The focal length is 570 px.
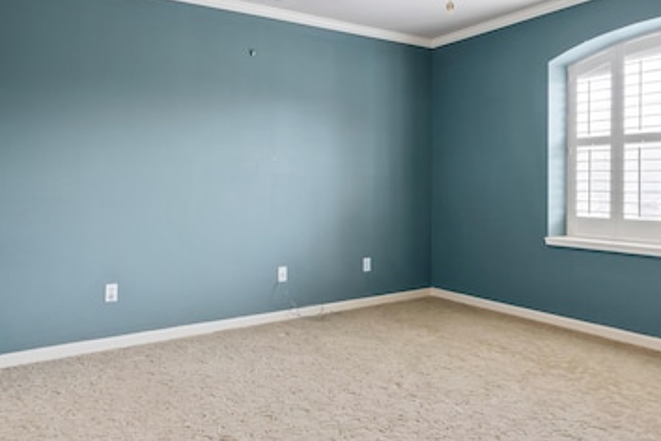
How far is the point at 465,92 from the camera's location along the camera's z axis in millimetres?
5182

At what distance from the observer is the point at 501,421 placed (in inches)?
108

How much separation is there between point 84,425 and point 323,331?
6.19ft

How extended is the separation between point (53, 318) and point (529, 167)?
3.63 m

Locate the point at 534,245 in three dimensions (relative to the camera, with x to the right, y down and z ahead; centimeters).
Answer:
(168, 20, 457)

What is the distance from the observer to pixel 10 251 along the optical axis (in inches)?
150

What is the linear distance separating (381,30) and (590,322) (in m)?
3.08

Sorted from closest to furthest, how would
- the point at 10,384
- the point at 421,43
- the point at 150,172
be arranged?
the point at 10,384 < the point at 150,172 < the point at 421,43

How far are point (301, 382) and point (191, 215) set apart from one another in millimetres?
1647

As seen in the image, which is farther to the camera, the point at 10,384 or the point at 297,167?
the point at 297,167

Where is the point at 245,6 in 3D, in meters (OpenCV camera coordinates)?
(-0.65, -1.67, 4.48)

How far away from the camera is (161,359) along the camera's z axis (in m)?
3.85

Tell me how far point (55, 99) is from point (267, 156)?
5.05 ft

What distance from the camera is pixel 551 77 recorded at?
172 inches

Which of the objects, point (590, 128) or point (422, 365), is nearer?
point (422, 365)

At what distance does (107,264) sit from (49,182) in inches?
25.6

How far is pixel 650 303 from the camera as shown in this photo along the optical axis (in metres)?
3.75

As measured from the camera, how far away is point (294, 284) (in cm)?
490

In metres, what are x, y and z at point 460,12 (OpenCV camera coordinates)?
(1.07, -1.71, 4.53)

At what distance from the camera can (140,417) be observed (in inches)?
117

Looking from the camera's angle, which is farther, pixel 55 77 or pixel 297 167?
pixel 297 167

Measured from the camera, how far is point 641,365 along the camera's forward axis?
3.42 meters

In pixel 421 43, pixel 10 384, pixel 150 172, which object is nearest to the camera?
pixel 10 384
